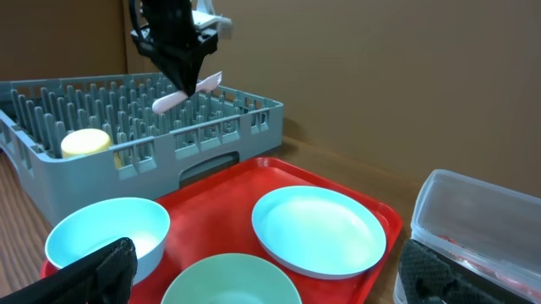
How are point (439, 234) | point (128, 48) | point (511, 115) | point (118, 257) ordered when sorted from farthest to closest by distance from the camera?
1. point (128, 48)
2. point (511, 115)
3. point (439, 234)
4. point (118, 257)

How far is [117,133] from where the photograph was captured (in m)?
0.58

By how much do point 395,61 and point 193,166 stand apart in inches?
17.23

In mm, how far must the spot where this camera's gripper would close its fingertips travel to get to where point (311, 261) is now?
270

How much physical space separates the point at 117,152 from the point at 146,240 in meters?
0.12

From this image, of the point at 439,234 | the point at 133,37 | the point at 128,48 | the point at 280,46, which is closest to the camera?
the point at 133,37

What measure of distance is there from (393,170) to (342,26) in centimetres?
33.0

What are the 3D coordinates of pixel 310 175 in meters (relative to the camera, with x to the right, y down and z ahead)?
(0.081, 0.046, 0.520)

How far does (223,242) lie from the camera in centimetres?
35.7

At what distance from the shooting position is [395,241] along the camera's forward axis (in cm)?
38.7

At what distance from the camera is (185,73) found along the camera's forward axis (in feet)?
1.21

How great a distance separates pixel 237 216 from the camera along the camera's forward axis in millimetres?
409

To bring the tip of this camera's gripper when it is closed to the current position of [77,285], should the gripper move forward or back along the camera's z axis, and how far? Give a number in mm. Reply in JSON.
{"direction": "back", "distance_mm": 28}

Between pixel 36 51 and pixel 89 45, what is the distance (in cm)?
13.8

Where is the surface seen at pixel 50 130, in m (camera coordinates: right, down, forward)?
(-0.407, -0.039, 0.508)

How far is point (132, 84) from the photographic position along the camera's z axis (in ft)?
2.54

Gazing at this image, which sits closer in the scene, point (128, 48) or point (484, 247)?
point (484, 247)

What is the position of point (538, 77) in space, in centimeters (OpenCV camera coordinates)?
(42.3, -11.6, 42.6)

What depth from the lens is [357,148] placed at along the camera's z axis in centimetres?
63.7

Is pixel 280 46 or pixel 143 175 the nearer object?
pixel 143 175

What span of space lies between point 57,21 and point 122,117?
1.357 ft

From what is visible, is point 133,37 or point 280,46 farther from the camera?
point 280,46

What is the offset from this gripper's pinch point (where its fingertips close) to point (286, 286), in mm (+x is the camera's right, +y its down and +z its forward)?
(17, 92, 160)

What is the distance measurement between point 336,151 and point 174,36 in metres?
0.46

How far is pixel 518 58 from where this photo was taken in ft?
1.42

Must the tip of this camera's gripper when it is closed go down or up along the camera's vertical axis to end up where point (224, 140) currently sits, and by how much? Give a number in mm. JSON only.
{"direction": "up", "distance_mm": 55}

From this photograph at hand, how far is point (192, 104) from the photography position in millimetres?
749
